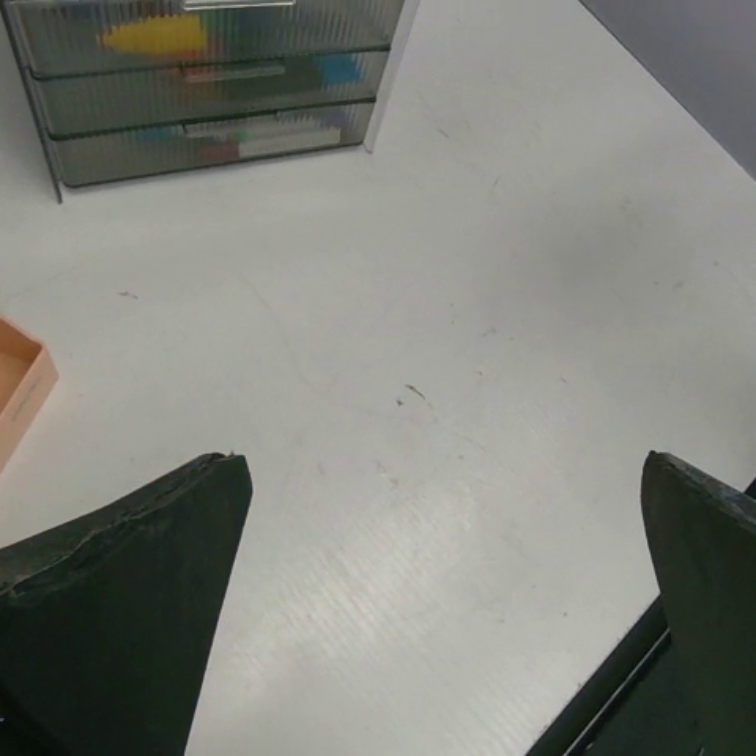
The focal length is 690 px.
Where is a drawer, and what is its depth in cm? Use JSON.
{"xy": [96, 35], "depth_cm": 39.3}
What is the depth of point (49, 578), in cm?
7.9
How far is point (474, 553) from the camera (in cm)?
48.0
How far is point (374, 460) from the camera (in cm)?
48.5
